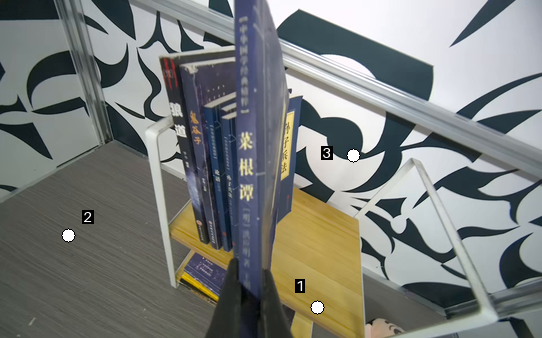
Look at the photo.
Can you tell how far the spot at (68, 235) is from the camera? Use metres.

about 0.40 m

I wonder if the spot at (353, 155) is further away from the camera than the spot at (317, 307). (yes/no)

yes

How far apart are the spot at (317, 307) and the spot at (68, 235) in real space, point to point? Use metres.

about 0.50 m

